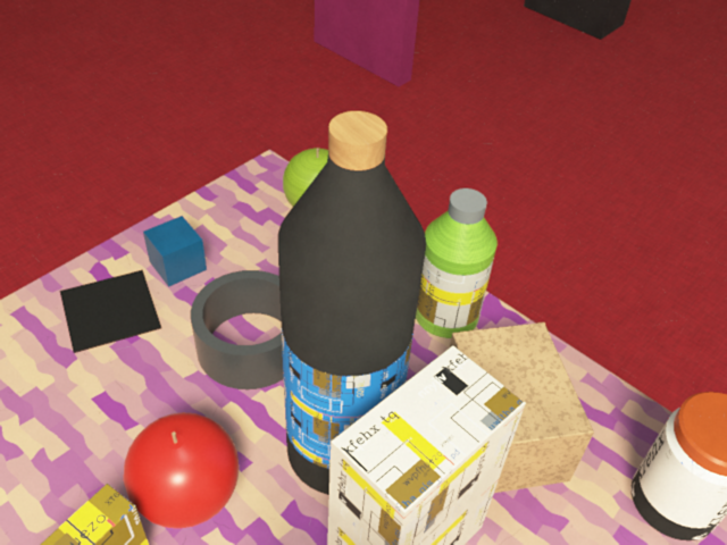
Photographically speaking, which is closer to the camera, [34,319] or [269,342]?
[269,342]

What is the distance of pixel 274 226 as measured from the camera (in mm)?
794

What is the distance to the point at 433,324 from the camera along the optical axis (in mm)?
693

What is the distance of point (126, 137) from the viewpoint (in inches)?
74.27

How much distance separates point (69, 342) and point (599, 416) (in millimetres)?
467

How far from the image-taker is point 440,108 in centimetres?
204.4

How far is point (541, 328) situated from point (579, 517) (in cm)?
14.8

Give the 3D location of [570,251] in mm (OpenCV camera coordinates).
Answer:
(458, -46, 1679)

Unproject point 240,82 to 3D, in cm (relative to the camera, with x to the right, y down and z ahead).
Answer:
(-33.8, -52.2, 208.5)

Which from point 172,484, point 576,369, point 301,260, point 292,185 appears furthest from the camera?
point 292,185

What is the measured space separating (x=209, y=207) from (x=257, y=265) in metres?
0.102

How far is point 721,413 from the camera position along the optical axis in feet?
1.721

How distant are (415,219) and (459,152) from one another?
1510mm

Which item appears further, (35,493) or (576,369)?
(576,369)

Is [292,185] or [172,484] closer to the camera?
[172,484]

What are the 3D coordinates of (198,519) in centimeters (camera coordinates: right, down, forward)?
(-11.5, 17.2, 53.0)

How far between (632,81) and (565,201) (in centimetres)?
62.3

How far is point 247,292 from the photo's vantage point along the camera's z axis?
688 mm

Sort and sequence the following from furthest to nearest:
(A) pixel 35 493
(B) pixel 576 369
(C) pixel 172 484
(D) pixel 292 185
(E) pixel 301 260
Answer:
(D) pixel 292 185, (B) pixel 576 369, (A) pixel 35 493, (C) pixel 172 484, (E) pixel 301 260

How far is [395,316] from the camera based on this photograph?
0.447 meters

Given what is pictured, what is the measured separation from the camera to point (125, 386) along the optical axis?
0.646 metres

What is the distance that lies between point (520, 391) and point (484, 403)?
0.130 metres

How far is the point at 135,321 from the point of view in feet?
2.271
